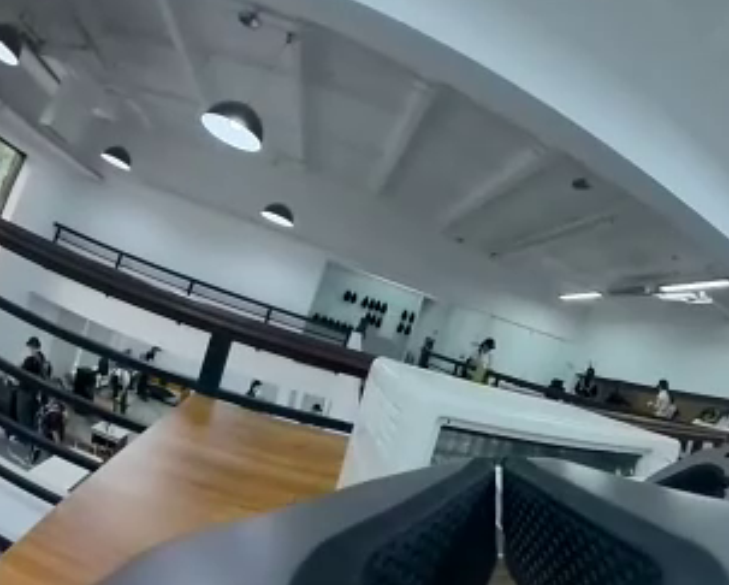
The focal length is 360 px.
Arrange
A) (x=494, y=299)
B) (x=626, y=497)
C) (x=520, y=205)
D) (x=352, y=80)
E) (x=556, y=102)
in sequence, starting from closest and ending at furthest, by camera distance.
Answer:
(x=626, y=497)
(x=556, y=102)
(x=352, y=80)
(x=520, y=205)
(x=494, y=299)

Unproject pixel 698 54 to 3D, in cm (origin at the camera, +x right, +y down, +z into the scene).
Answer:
(220.0, -176.3, 153.3)

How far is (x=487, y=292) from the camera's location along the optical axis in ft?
17.54

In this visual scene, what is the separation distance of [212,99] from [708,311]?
298.80 inches

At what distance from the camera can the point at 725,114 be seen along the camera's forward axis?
157.5cm

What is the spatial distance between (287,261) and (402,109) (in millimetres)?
2866

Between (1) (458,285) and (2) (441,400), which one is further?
(1) (458,285)

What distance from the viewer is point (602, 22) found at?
1.44 metres

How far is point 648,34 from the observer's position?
1.49 m

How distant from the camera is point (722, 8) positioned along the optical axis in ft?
3.93

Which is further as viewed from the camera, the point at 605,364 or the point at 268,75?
the point at 605,364

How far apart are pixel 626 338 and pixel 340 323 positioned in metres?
4.38

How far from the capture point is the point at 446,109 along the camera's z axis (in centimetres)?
346.6

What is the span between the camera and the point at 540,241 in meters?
4.64

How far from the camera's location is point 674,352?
12.962 feet

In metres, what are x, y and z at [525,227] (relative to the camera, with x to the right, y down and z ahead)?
(2.237, -0.944, 4.740)

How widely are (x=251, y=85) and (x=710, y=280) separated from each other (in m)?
6.49

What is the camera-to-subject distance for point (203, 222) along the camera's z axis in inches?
219.10

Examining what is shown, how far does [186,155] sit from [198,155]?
18.0 cm

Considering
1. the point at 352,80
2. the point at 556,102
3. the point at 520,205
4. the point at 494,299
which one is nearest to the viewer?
the point at 556,102

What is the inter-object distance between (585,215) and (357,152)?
10.341 feet

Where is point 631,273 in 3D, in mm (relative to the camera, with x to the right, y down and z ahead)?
(3832, -279, 4308)

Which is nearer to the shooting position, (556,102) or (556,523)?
(556,523)
